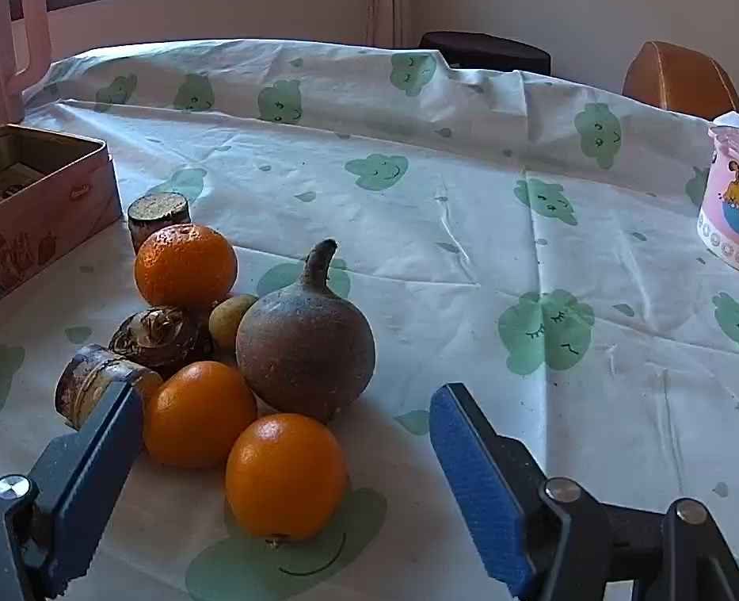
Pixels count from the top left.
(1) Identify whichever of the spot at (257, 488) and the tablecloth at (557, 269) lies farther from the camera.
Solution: tablecloth at (557, 269)
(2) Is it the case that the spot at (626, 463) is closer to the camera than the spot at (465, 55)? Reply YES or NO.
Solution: YES.
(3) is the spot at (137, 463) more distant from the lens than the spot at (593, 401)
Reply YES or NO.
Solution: NO.
